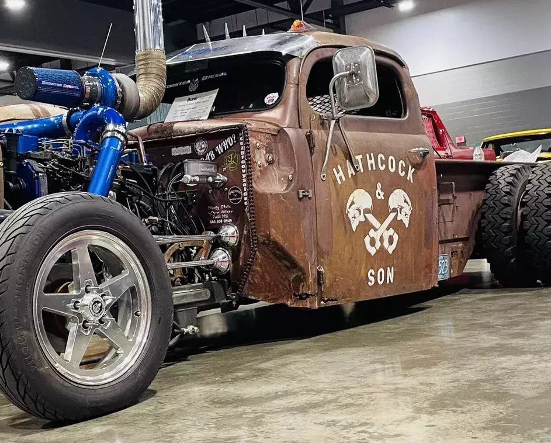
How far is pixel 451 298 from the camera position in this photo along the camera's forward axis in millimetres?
6100

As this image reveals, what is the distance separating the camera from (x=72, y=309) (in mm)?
2993

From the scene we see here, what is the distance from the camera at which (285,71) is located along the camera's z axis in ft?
15.0

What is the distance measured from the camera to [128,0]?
58.2 ft

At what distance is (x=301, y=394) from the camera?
314 cm

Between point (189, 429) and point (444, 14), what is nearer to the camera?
point (189, 429)

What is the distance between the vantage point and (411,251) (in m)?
5.05

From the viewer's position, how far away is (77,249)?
307 cm

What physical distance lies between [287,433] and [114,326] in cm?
92

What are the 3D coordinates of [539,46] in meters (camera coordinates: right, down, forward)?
(5.89, -3.91, 17.55)

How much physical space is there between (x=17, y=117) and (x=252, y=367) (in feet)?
11.0

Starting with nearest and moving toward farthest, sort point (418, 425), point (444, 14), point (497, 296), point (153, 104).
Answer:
point (418, 425) → point (153, 104) → point (497, 296) → point (444, 14)

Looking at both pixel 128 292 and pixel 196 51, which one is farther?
pixel 196 51

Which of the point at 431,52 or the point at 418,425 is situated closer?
the point at 418,425

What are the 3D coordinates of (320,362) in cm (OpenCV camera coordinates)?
(22, 69, 380)

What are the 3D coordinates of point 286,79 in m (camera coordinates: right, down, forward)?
(0.06, -0.83, 4.52)

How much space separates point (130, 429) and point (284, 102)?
225cm

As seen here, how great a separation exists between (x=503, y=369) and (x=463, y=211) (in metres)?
2.77

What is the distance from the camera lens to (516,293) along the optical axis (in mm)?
6024

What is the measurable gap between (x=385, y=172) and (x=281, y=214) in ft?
3.15

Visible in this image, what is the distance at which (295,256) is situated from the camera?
4266mm

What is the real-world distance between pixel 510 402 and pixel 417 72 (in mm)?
17168

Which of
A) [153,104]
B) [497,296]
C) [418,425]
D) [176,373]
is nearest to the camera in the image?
[418,425]
